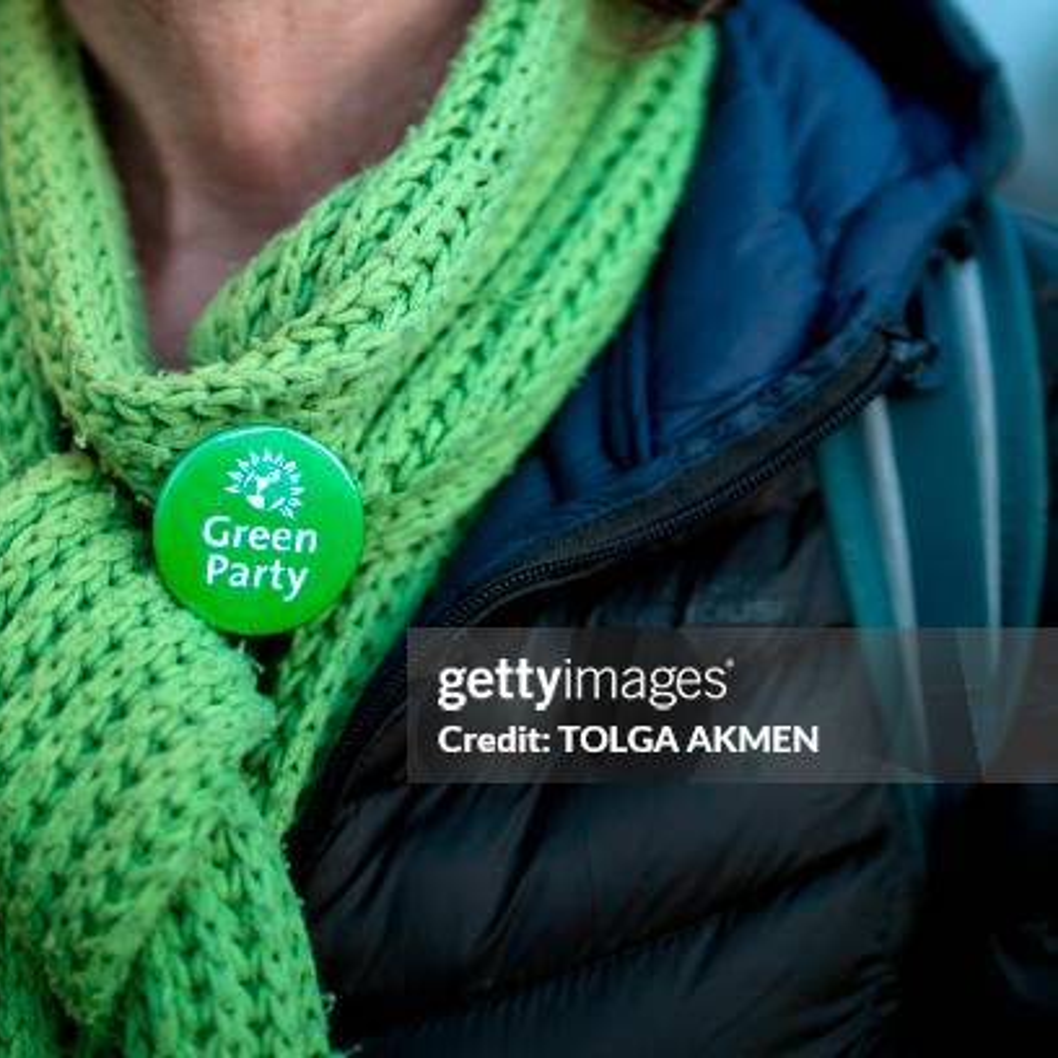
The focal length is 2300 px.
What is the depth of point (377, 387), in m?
0.43
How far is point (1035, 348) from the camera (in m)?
0.45
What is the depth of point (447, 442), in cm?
43.3
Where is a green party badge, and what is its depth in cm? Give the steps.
Location: (258, 530)
Opposite edges: (169, 589), (346, 468)
Size in pixels = √((346 - 169)² + (589 - 468)²) = 214 px
Real size ≈ 4.0 cm
Distance from the camera = focal length · real size / size in pixels = 2300 · 4.0 / 214 = 43.0 cm
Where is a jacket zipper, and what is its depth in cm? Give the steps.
Location: (610, 551)
Opposite edges: (289, 836), (921, 338)
Size in pixels = √((921 - 289)² + (836 - 338)²) = 805 px
Real size ≈ 15.0 cm
Distance from the camera = focal length · real size / size in pixels = 2300 · 15.0 / 805 = 42.9 cm
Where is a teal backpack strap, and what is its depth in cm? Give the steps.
Location: (952, 493)
Opposite edges: (921, 758), (978, 208)
Size in pixels = √((978 - 921)² + (758 - 208)²) = 553 px
Real size ≈ 10.7 cm
Distance from the camera = focal length · real size / size in pixels = 2300 · 10.7 / 553 = 44.5 cm
